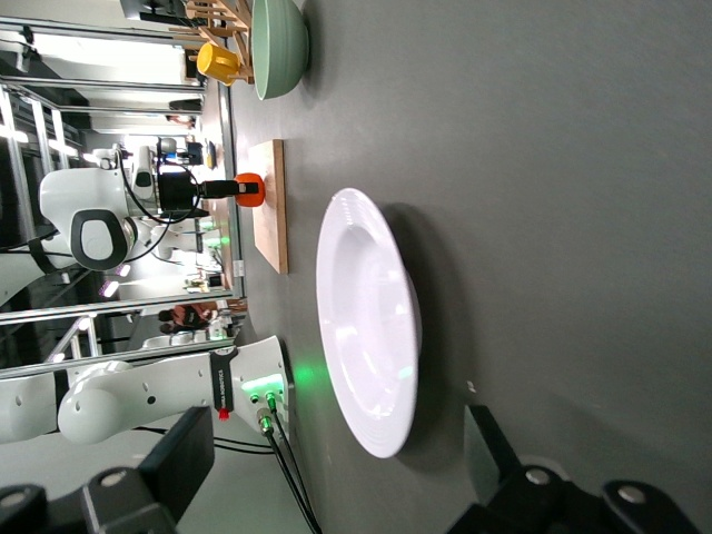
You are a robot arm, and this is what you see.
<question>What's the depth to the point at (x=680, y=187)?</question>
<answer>Looks like 14.4 cm.</answer>
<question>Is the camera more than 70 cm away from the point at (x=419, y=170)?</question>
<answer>No.</answer>
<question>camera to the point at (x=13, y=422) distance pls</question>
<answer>It's 71.9 cm away.</answer>
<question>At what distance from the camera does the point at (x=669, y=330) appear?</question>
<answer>Approximately 15.1 cm.</answer>
